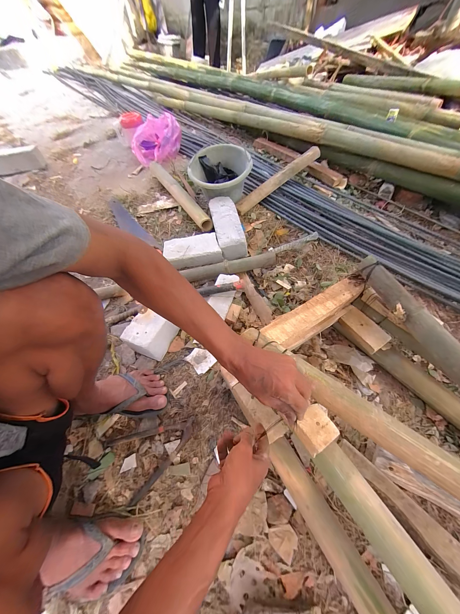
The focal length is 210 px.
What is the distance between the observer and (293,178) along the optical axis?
0.99 metres

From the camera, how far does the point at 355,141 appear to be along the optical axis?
0.94 meters

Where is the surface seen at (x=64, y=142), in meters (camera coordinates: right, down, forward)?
(-1.164, -1.159, 1.478)

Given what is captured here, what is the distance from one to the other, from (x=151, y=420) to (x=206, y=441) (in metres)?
0.15

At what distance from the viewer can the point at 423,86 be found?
43.14 inches

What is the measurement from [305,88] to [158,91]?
1.24 m

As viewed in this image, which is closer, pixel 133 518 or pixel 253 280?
pixel 133 518

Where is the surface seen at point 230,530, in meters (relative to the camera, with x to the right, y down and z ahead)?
(0.000, 0.276, 0.259)

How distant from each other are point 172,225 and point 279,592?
1086 millimetres

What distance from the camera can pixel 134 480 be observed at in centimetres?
48.5

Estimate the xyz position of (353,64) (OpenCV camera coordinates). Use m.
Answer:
(0.755, -1.484, 1.287)

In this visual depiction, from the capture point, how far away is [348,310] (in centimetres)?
58.6

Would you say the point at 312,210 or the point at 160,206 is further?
the point at 160,206

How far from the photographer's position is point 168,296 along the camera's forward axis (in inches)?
12.61

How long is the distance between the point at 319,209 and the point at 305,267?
309 millimetres

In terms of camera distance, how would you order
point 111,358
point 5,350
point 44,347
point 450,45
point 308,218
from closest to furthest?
point 5,350 < point 44,347 < point 111,358 < point 308,218 < point 450,45

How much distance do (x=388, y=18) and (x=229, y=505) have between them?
2.42 meters

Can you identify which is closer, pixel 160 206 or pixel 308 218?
pixel 308 218

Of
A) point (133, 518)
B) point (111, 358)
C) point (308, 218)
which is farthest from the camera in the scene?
point (308, 218)

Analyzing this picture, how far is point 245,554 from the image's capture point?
1.294 feet

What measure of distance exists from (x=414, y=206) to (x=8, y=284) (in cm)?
131.2

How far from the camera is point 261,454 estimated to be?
0.36 meters

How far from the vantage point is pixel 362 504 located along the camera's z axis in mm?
334
